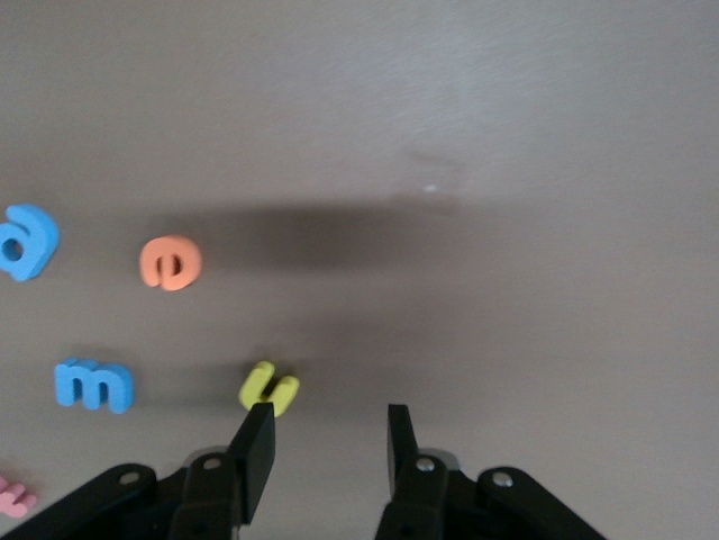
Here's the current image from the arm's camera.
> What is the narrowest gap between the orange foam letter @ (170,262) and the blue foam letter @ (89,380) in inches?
2.0
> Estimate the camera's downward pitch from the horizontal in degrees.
75
